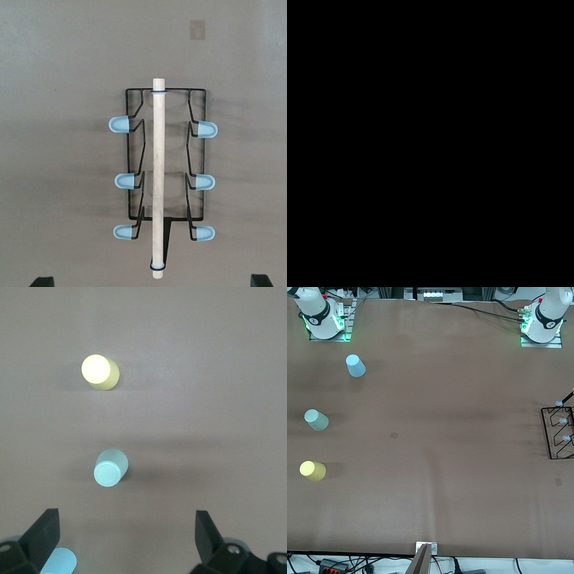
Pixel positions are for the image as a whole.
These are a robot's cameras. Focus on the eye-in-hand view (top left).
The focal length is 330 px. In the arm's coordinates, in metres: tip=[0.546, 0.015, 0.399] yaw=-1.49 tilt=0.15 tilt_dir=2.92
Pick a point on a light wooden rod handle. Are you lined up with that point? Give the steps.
Light wooden rod handle: at (157, 179)
Where the gripper would land: (179, 138)
Offset right in the image ≈ -0.022 m
Offset up in the image ≈ -0.019 m
Image right, in the arm's axes = (cos(yaw), sin(yaw)) = (cos(-1.49), sin(-1.49)) = (0.081, -0.997)
Image up, in the arm's axes = (-sin(yaw), cos(yaw)) = (0.997, 0.081)
Move = offset right · image right + offset up · image up = -0.022 · (0.081, -0.997) + (-0.019) · (0.997, 0.081) = (-0.021, 0.020) m
Goal = tip + move = (0.546, 0.015) + (-0.021, 0.020) = (0.525, 0.035) m
Distance to move = √((-0.021)² + 0.020²) = 0.029 m
Lined up (within 0.02 m)? 0.029 ≥ 0.02, so no
